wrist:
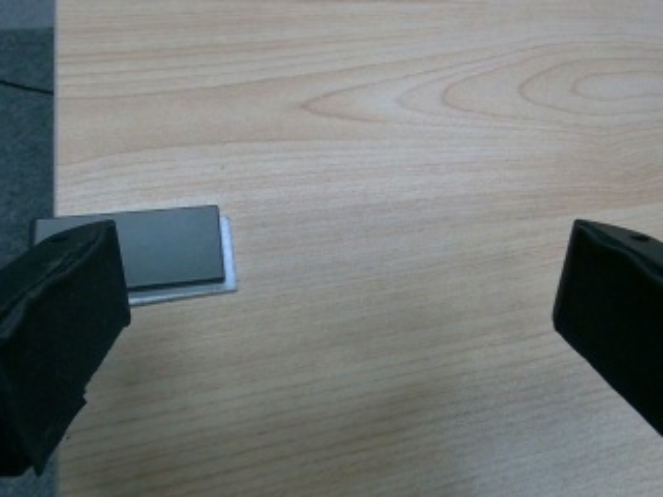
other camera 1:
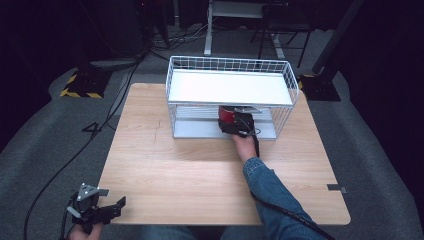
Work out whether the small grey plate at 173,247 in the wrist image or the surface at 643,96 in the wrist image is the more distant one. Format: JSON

{"answer": "surface at 643,96 in the wrist image"}

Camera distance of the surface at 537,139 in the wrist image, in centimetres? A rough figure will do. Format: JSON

{"answer_cm": 15}

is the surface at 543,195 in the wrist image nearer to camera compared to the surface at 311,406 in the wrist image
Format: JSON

{"answer": false}

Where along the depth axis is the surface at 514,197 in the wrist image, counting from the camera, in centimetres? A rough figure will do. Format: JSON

{"answer_cm": 14}

